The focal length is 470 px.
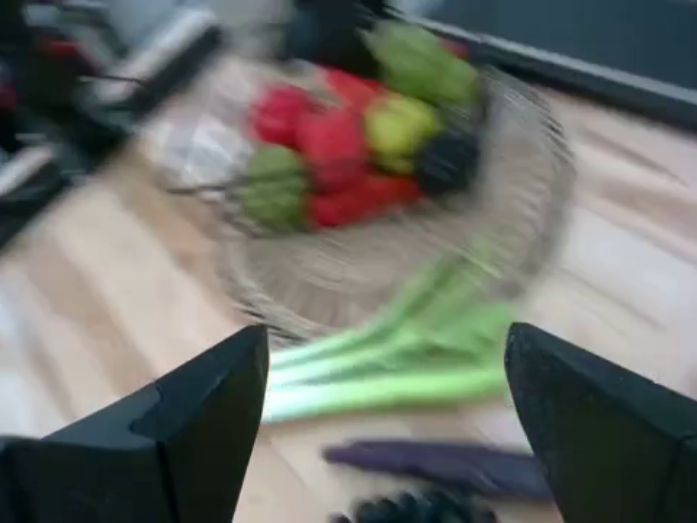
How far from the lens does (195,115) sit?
709 mm

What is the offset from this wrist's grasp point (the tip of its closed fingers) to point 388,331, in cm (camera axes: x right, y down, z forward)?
(2.5, 4.1, 29.6)

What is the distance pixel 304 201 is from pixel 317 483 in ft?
0.844

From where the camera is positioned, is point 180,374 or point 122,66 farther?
point 122,66

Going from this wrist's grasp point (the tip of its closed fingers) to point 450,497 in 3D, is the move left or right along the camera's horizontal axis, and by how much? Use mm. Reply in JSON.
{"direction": "right", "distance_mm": 59}

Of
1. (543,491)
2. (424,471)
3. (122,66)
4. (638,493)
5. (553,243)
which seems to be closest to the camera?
(638,493)

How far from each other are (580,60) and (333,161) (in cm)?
28.1

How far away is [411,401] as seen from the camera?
0.366 meters

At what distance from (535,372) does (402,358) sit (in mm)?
293

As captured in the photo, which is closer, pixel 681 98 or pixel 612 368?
pixel 612 368

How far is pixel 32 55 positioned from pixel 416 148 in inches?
18.75

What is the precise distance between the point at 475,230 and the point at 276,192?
195 mm

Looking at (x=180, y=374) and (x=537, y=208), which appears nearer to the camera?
(x=180, y=374)

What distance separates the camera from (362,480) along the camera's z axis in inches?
14.38

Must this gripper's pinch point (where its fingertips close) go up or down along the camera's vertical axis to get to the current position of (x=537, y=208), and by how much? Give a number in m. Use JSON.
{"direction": "up", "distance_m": 0.067}

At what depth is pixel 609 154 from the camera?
436mm

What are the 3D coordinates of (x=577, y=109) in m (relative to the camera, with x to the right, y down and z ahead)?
(0.228, -0.152, 0.474)

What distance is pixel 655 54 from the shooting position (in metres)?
0.465

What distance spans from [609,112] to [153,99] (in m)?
0.647

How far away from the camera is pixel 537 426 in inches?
3.63

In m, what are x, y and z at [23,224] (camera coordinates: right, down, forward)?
(-0.496, -0.057, 0.711)

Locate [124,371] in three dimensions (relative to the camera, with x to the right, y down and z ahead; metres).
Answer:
(-0.242, 0.118, 0.505)

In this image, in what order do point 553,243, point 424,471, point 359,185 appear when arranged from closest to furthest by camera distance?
point 424,471 < point 553,243 < point 359,185

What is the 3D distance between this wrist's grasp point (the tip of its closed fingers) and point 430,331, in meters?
0.278

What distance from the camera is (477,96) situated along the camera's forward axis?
1.672 ft

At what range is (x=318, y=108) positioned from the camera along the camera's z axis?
0.486 metres

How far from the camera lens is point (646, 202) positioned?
0.401 m
